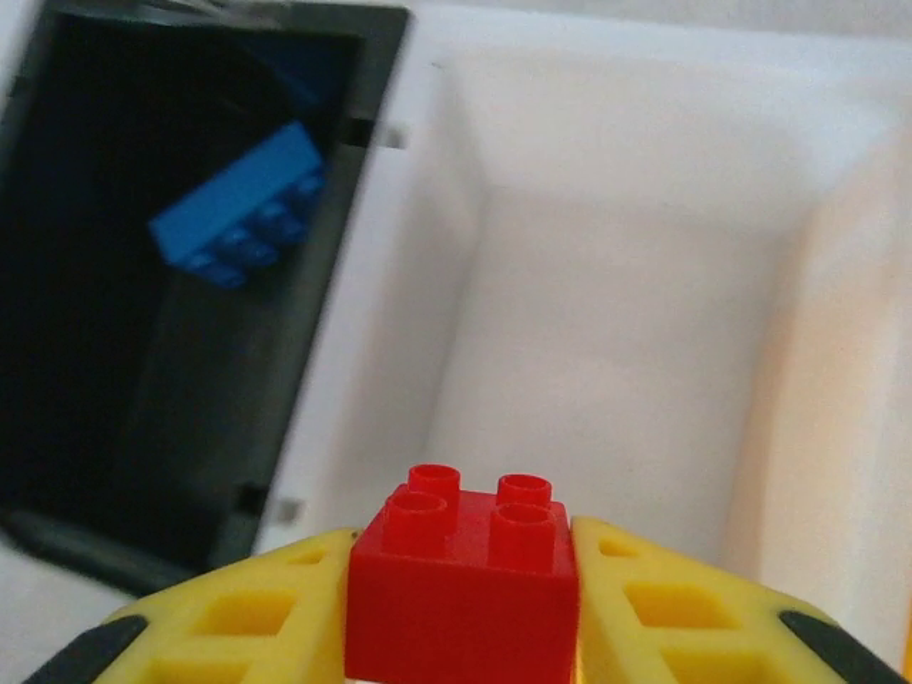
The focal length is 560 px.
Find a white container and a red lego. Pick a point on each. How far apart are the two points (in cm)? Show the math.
White container: pixel (622, 284), depth ≈ 19.4 cm
Red lego: pixel (463, 594), depth ≈ 7.3 cm
Difference in the image plane ≈ 7.9 cm
Depth difference = 19.4 - 7.3 = 12.1 cm
Straight-line distance = √(difference in the image plane² + depth difference²) = √(7.9² + 12.1²) = 14.5 cm
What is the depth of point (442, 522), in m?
0.078
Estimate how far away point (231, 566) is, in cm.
7.6
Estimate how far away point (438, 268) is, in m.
0.170
